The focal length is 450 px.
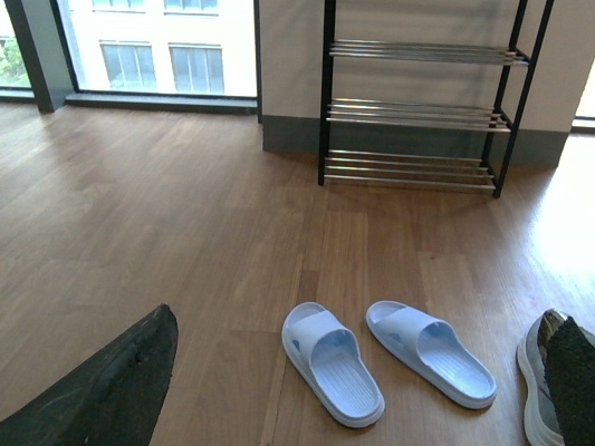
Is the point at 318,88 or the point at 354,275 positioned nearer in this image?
the point at 354,275

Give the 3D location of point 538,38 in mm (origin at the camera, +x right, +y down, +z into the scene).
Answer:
(549, -421, 991)

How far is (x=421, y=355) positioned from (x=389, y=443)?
0.146 m

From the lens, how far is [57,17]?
1760mm

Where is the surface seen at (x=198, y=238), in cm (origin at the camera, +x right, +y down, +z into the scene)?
(-22.4, 3.4, 101.7)

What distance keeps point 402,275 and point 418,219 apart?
0.762 ft

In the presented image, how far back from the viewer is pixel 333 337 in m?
0.695

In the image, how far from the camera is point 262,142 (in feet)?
4.945

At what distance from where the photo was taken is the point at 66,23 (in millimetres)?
1793

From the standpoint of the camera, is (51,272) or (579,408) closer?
(579,408)

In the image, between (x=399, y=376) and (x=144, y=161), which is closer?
(x=399, y=376)

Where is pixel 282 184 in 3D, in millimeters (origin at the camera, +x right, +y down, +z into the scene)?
(-40, -107, 1244)

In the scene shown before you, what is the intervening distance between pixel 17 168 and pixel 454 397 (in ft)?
4.395

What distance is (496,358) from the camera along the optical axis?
2.386 feet

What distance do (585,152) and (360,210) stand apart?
2.817ft

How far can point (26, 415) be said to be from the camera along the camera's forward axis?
67 mm

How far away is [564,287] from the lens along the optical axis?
862mm

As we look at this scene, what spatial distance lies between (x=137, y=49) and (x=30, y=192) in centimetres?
90.5

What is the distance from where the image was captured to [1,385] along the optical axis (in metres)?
0.687

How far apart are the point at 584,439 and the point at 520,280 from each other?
35.22 inches

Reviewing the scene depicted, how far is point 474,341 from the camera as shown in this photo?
2.474 feet

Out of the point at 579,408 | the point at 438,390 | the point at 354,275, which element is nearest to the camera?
the point at 579,408

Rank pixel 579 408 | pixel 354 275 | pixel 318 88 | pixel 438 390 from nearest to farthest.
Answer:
pixel 579 408, pixel 438 390, pixel 354 275, pixel 318 88
